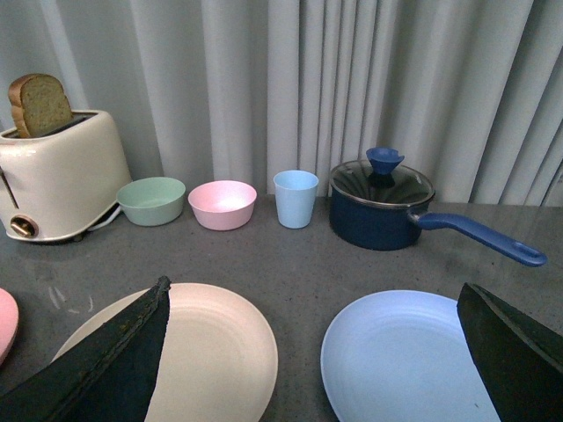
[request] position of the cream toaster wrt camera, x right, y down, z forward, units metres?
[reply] [-0.318, -0.057, 0.508]
